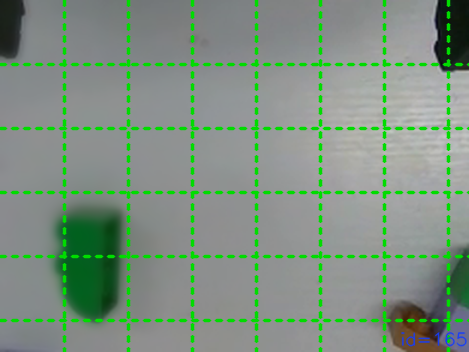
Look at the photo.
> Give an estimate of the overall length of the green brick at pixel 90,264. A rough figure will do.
51 mm
